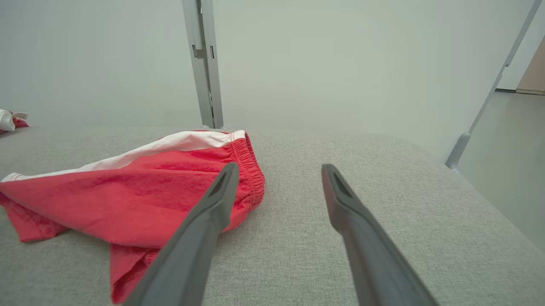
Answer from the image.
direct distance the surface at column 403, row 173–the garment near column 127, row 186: 15 inches
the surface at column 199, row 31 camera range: 24 inches
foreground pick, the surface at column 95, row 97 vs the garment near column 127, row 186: The garment near column 127, row 186
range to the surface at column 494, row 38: 25 inches
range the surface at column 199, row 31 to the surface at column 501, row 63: 39 inches
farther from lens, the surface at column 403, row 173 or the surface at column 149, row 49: The surface at column 149, row 49
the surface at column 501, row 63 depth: 26 inches
